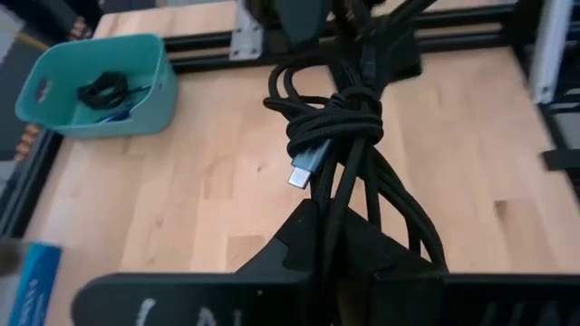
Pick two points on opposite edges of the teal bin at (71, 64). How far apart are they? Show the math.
True span ~ 15.4 cm
Opposite edges: (91, 39), (100, 137)
Span in pixels = sqrt((100 - 91)**2 + (137 - 39)**2) = 98 px
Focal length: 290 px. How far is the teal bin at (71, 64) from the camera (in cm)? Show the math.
Depth = focal length * true span / span in pixels = 290 * 15.4 / 98 = 45.6 cm
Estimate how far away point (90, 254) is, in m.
0.384
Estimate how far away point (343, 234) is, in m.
0.081
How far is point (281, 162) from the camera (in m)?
0.407
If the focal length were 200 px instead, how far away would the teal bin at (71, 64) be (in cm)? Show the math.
Depth = focal length * true span / span in pixels = 200 * 15.4 / 98 = 31.4 cm
